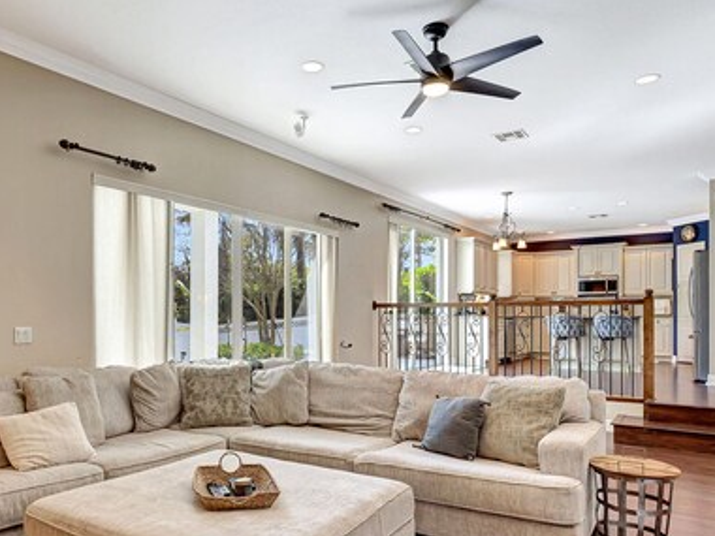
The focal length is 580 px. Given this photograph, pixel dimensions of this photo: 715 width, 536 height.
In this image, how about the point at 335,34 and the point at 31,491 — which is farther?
the point at 335,34

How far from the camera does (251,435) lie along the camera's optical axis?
3.85 meters

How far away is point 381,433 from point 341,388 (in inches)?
18.0

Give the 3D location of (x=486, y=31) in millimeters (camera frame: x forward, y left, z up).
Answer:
(3825, -763, 1443)

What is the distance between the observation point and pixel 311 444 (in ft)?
12.0

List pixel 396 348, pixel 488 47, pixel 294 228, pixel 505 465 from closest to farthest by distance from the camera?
1. pixel 505 465
2. pixel 488 47
3. pixel 294 228
4. pixel 396 348

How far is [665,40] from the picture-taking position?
160 inches

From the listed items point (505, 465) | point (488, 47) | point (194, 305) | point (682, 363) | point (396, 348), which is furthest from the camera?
point (682, 363)

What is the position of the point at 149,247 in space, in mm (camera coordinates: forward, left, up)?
(4497, 1668, 164)

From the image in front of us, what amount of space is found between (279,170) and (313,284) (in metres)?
1.38

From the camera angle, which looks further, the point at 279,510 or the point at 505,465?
the point at 505,465

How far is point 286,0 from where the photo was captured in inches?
131

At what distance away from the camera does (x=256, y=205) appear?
226 inches

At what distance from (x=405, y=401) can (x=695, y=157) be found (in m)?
5.16

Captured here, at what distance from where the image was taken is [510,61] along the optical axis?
4.27 m

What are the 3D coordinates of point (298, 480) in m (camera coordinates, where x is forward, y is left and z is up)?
(2.71, 0.29, -1.02)

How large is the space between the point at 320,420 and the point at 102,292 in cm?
189

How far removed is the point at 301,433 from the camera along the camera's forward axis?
12.9ft

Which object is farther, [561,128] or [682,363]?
[682,363]

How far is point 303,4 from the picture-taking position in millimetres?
3366

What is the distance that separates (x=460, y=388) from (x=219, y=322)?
2.45m

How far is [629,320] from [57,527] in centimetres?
769

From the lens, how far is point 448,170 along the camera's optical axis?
7.50 m
